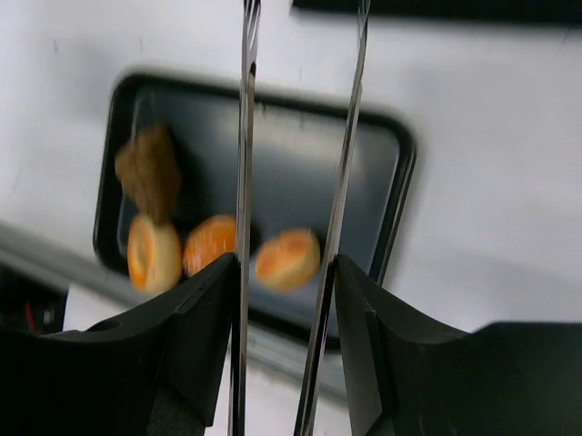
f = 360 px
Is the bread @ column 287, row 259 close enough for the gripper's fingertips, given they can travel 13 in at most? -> Yes
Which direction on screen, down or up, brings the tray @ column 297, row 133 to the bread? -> Down
